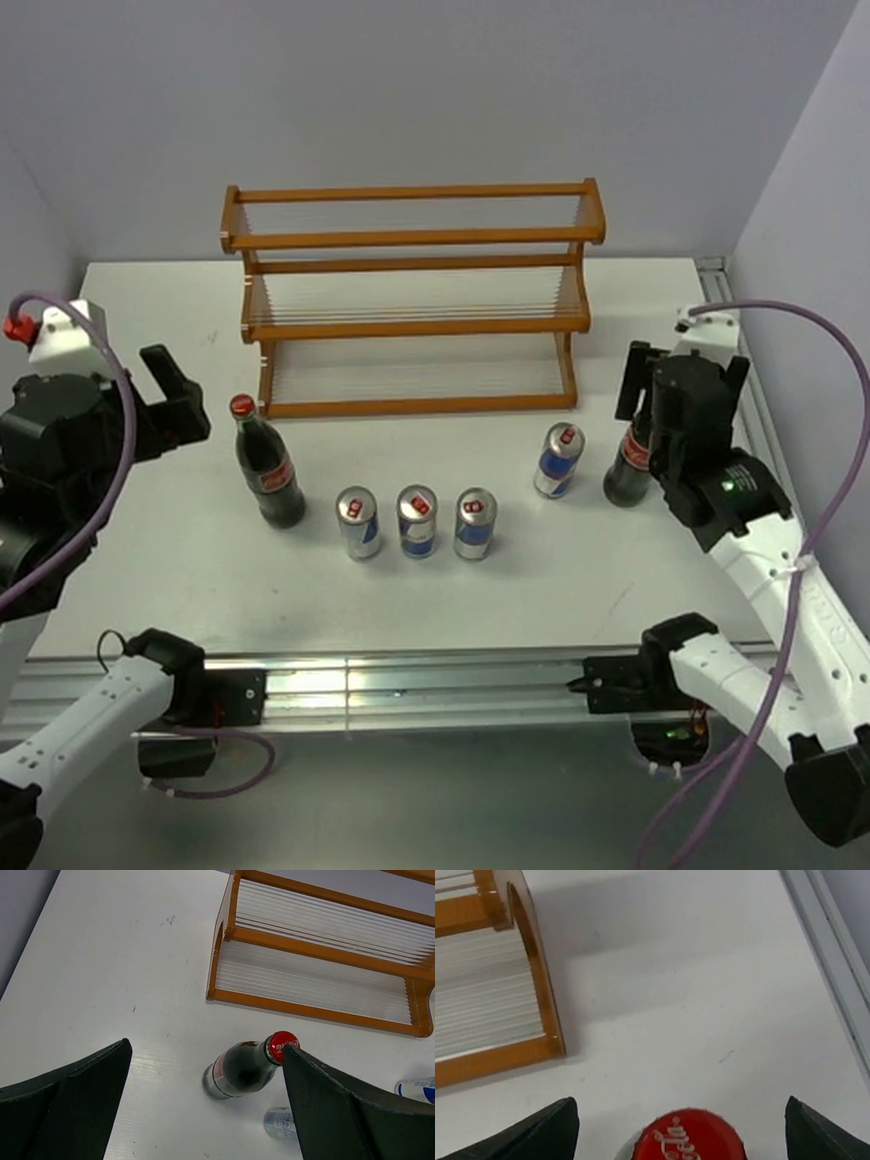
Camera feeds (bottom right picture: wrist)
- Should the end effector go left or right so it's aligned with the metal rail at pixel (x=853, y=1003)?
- right
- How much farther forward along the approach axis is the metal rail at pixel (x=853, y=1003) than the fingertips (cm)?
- 25.5 cm
